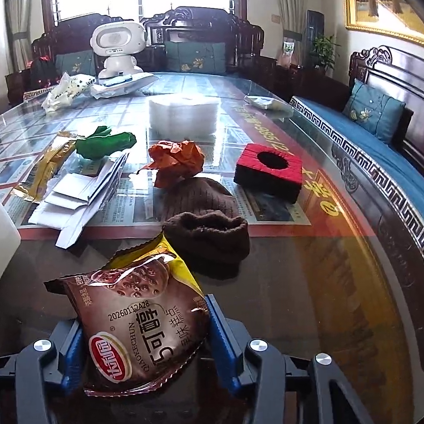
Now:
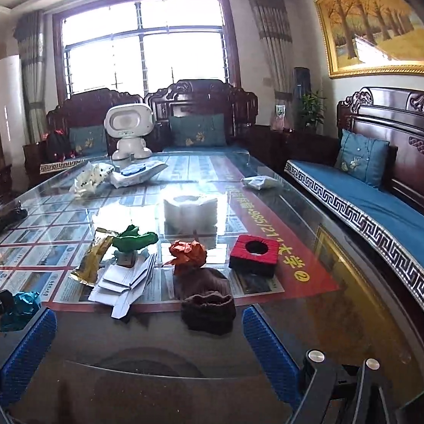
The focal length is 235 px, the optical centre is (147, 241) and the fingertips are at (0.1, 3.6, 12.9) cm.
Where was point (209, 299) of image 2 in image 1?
[207, 221]
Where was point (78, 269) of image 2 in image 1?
[26, 182]
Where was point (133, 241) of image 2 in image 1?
[101, 142]
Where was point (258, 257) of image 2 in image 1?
[276, 172]
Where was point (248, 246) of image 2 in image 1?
[261, 157]
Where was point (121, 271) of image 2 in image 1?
[81, 181]
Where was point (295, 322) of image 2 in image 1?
[330, 271]
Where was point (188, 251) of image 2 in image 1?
[177, 151]
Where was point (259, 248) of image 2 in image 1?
[275, 162]
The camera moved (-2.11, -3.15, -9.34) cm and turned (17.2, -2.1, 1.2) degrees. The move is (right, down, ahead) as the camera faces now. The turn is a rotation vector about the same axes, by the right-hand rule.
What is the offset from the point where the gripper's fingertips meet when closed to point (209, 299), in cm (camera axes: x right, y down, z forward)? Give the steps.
In image 1: (207, 221)
Lens distortion: small
With the camera's turn undone = (207, 221) rotated by (-17.2, 2.1, -1.2) degrees = (218, 291)
Shift in x = 218 - 209 = 9 px, too small to triangulate
Depth ≈ 23.7 cm
Right of the camera ≈ 6.5 cm
Down from the camera ≈ 6.2 cm
From the fingertips = (right, down, depth) - fingertips = (6.5, 6.2, 23.7) - (0.1, 3.6, 12.9) = (6.4, 2.6, 10.8) cm
Between the fingers? no
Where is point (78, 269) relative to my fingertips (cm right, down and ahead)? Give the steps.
In image 1: (26, 182)
Lens distortion: too large to triangulate
Depth ≈ 32.0 cm
Right of the camera ≈ -9.7 cm
Down from the camera ≈ 4.0 cm
From the fingertips = (right, down, depth) - fingertips = (-9.7, 4.0, 32.0) - (0.1, 3.6, 12.9) = (-9.8, 0.4, 19.1) cm
Between the fingers? no
